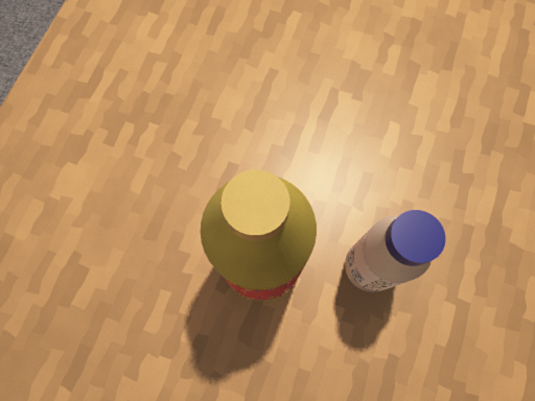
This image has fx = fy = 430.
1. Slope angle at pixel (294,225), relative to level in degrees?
about 60 deg
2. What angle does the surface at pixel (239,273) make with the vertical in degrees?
about 30 deg
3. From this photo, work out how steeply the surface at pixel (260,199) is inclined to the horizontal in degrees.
about 0 deg
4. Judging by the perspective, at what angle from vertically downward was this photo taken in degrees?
about 17 deg
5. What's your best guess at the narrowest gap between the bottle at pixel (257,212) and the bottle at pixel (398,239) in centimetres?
about 3 cm
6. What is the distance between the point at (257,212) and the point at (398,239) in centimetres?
about 9 cm
